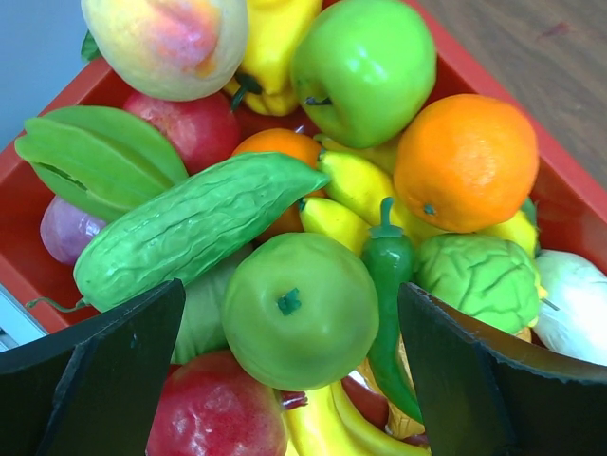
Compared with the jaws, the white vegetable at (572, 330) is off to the right.
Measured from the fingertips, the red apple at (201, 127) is 12.9 cm away.
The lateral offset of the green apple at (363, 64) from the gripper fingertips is 3.5 cm to the right.
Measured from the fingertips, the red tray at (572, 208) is 18.7 cm away.
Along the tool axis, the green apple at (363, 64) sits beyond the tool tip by 10.0 cm.
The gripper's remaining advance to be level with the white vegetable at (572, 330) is 2.8 cm.
